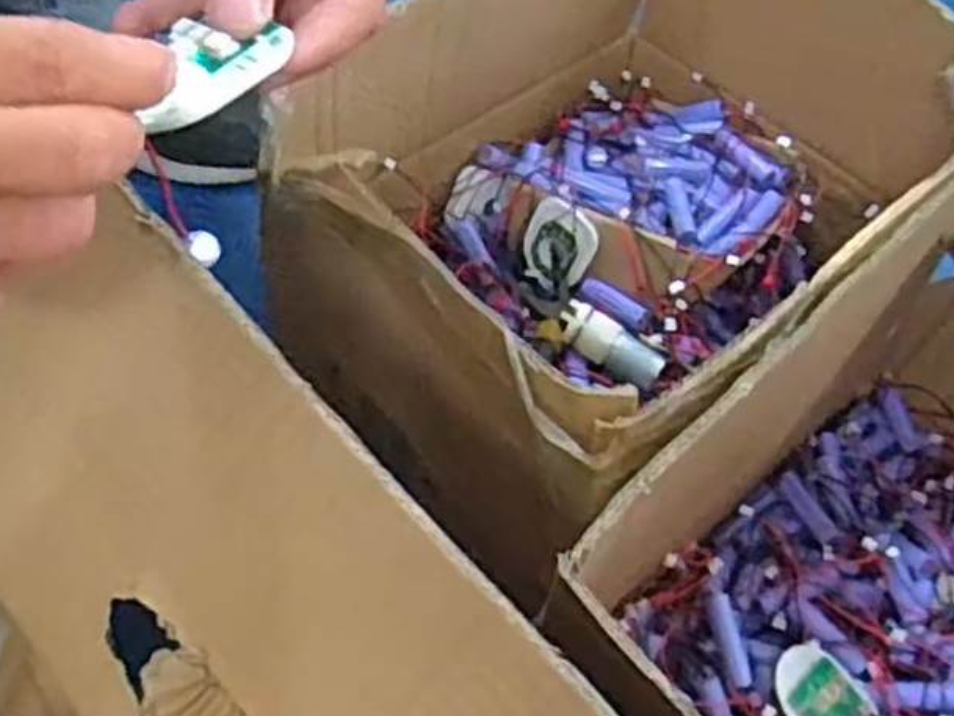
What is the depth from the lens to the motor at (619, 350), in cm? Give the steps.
Opposite edges: (561, 313), (659, 377)
True size across the line of sight ≈ 6.8 cm
Size in the image = √((659 − 561)² + (377 − 313)²) = 117 px
Focal length ≈ 1040 px
Distance = focal length × true size ÷ size in the image = 1040 × 6.8 ÷ 117 = 60.4 cm
